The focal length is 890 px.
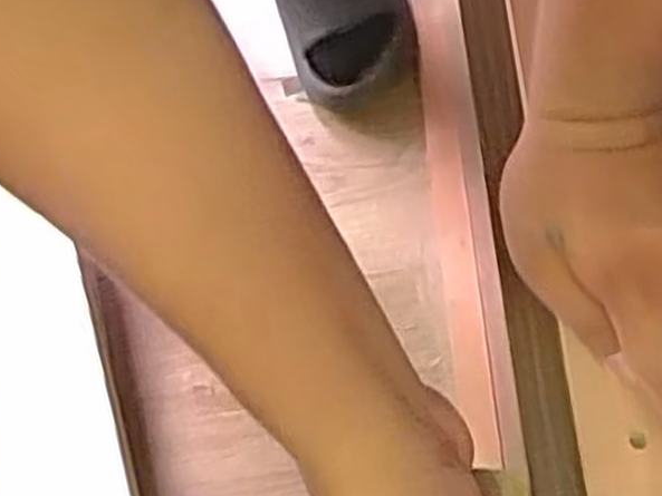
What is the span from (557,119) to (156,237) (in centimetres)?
14.5

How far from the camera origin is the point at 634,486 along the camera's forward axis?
12.72 inches

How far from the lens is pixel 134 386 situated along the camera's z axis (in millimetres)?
817

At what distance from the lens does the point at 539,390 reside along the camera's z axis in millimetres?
362

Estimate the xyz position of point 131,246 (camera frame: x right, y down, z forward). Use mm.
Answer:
(-60, 1, 297)

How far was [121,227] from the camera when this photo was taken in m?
0.29

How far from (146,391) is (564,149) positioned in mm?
571

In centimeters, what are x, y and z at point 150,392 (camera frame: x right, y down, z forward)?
(-15.3, 12.8, 81.4)

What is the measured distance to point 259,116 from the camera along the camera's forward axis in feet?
1.00

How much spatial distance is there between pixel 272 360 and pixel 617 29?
0.16 m

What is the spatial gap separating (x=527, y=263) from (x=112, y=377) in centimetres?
55.3

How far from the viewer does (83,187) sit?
29.0cm

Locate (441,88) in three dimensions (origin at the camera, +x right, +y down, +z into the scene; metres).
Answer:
(0.106, -0.147, 0.853)

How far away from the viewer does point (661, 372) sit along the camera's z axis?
307 mm

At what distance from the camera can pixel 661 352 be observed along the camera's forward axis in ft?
1.01

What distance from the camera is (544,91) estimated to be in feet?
1.08
